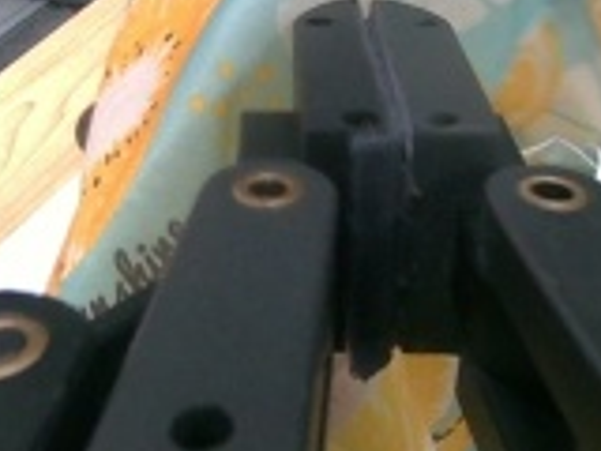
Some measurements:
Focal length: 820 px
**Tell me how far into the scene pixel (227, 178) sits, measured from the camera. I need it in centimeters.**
It's roughly 8.4 centimeters from the lens.

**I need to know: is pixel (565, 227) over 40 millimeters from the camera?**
yes

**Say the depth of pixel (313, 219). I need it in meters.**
The depth is 0.078 meters.

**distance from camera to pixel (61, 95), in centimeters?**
Estimated at 48.8 centimeters.

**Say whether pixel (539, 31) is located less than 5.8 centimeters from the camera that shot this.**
no

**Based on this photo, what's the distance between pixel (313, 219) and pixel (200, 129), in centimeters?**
The distance is about 5.6 centimeters.

